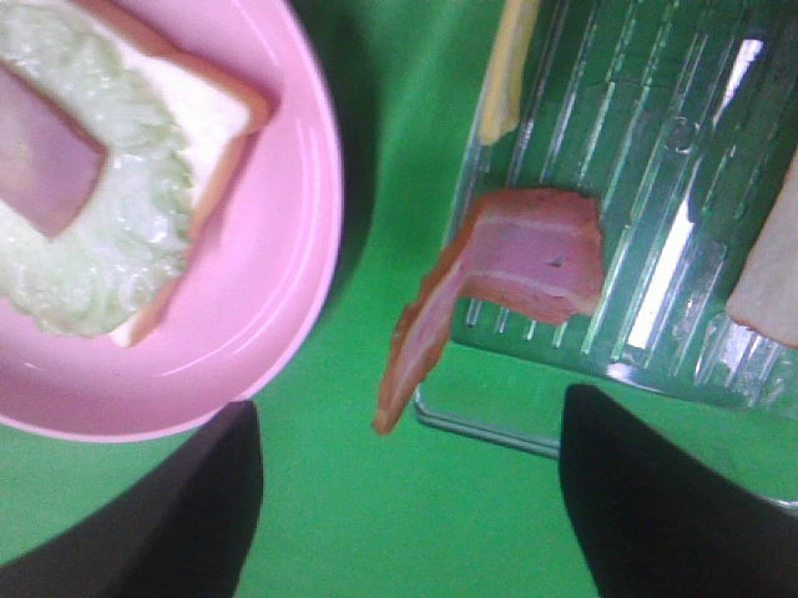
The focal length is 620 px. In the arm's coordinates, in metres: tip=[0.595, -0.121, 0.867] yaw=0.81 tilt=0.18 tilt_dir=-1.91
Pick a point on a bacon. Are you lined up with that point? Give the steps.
Bacon: at (499, 275)
Spot straight below the gripper: (420, 342)
Gap right in the image: about 0.020 m
Gap up in the image: about -0.015 m, after correcting for the viewing angle (in raw pixels, the point is above the landing spot)
Image right, in the arm's axes = (cos(yaw), sin(yaw)) = (cos(0.81), sin(0.81)) = (0.689, 0.724)
Image up, in the arm's axes = (-sin(yaw), cos(yaw)) = (-0.724, 0.689)
Move = gap right * image right + gap up * image up = 0.020 * (0.689, 0.724) + (-0.015) * (-0.724, 0.689) = (0.025, 0.004) m
Goal = tip + move = (0.595, -0.121) + (0.025, 0.004) = (0.620, -0.117) m
Length of the move = sqrt(0.025^2 + 0.004^2) = 0.025 m
Lined up (within 0.02 m)? 0.025 >= 0.02, so no
